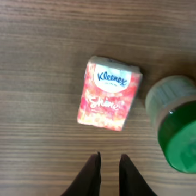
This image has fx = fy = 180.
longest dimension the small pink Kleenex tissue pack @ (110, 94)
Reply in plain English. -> around 7.5 cm
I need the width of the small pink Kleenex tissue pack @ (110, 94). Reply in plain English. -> Close to 5.4 cm.
